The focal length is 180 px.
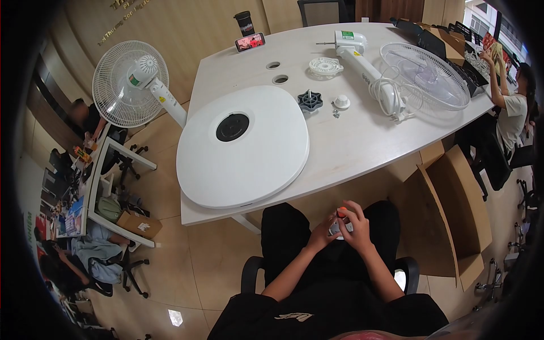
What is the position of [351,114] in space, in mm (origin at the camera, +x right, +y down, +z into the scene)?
(209, -128, 472)

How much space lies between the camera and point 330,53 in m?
0.64

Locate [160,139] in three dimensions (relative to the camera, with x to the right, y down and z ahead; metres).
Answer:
(-1.317, -0.200, 1.585)

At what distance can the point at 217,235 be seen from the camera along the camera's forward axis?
42.79 inches

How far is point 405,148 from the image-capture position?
0.39 m

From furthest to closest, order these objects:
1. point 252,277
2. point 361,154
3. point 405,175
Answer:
point 405,175 > point 252,277 > point 361,154

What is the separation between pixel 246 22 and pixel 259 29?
845 mm

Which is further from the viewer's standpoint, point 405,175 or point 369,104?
point 405,175

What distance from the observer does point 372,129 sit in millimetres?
435

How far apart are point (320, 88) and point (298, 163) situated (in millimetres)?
301

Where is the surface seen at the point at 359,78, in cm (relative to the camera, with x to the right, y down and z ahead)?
(28.4, -28.4, 53.3)

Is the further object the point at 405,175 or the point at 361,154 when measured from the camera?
the point at 405,175

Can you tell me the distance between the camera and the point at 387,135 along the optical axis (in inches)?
16.46

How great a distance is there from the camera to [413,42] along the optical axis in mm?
681

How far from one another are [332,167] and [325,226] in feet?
0.90

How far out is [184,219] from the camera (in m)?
0.40

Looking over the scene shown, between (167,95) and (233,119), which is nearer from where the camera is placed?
(233,119)

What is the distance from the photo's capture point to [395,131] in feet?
1.37

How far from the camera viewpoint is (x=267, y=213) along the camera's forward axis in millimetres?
725

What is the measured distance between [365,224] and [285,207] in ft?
1.34

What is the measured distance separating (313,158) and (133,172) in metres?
1.98

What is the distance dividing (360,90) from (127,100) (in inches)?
39.23

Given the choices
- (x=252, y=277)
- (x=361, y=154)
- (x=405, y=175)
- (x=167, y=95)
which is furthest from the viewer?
(x=405, y=175)
